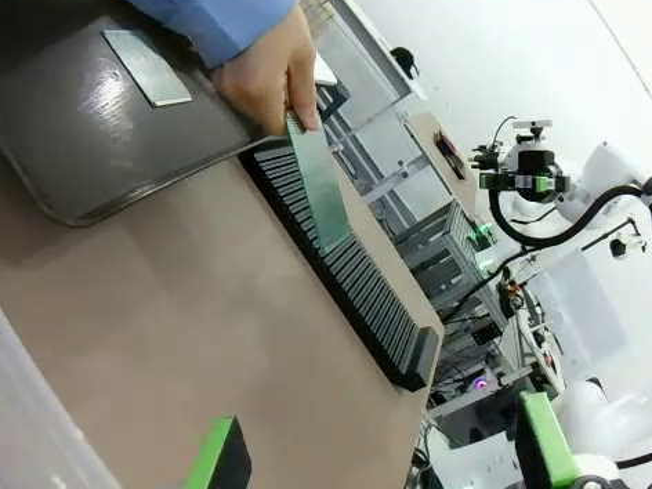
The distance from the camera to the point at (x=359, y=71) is 154.1in.
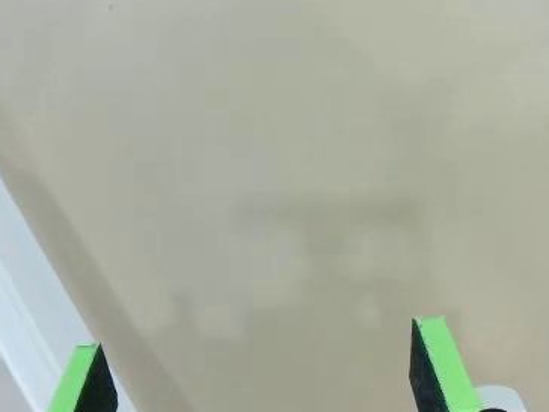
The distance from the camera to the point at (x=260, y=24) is 10.8in.
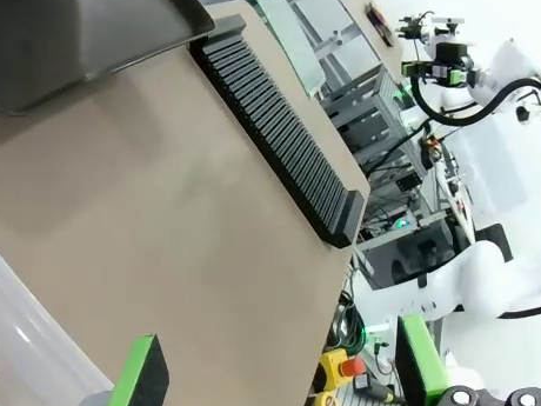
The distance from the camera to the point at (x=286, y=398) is 21.9in.
